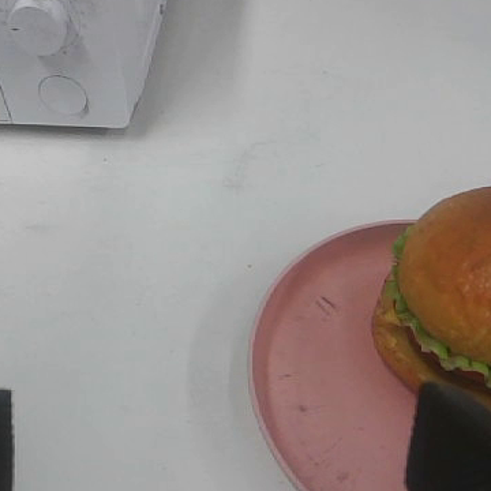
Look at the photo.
The horizontal and vertical correction to target the round button at (62, 93) is 4.0 inches left and 0.3 inches up.
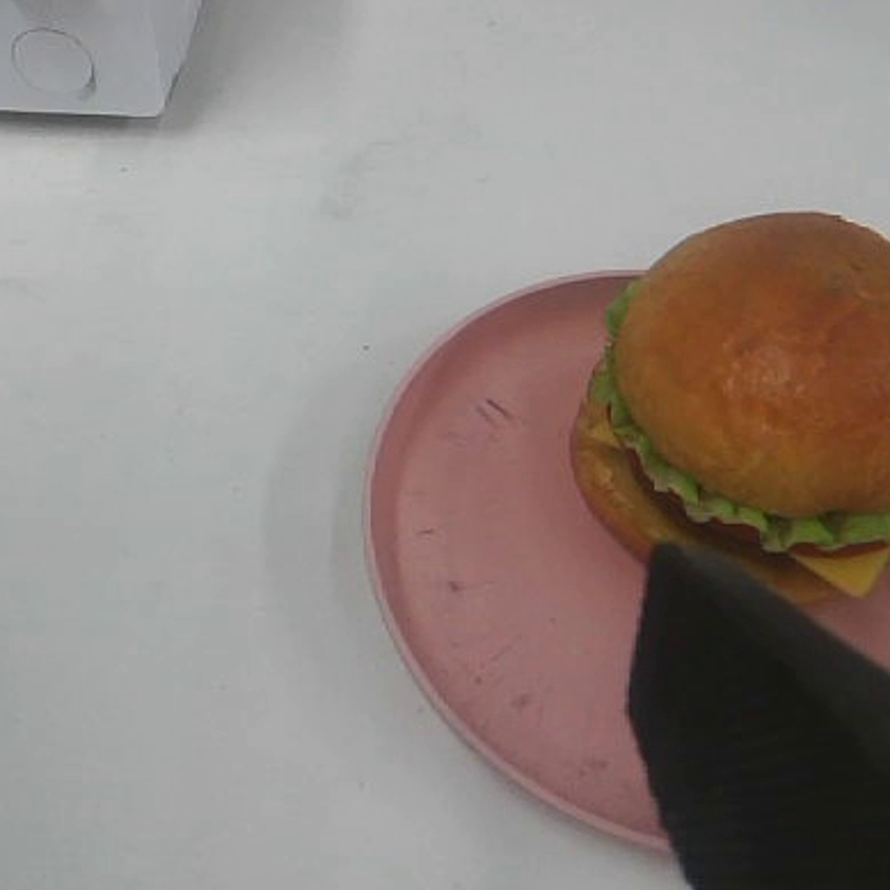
The horizontal and vertical correction to target the round button at (51, 58) is 4.0 inches left and 0.3 inches up.
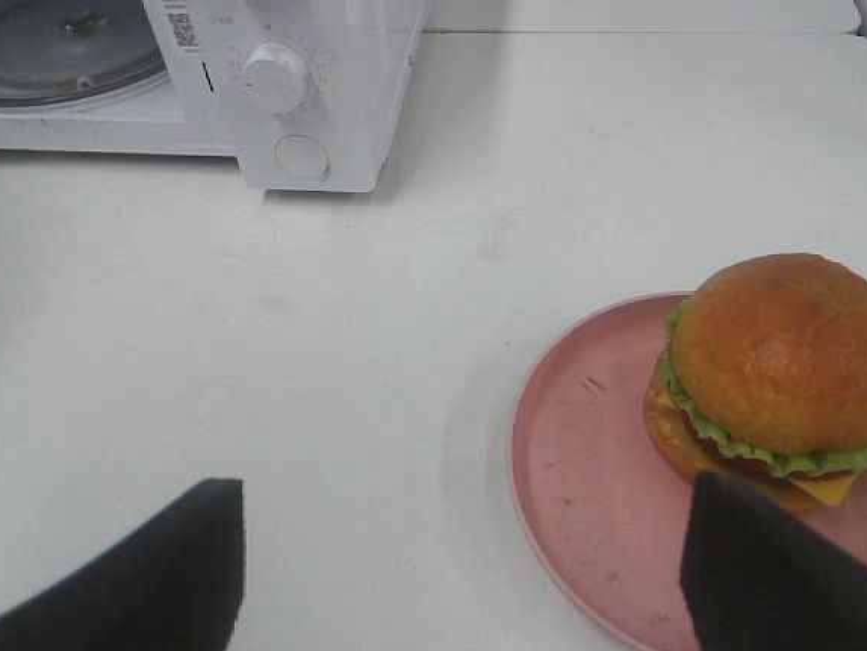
The horizontal and vertical correction to target the microwave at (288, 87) is 3.8 inches left and 1.9 inches up.
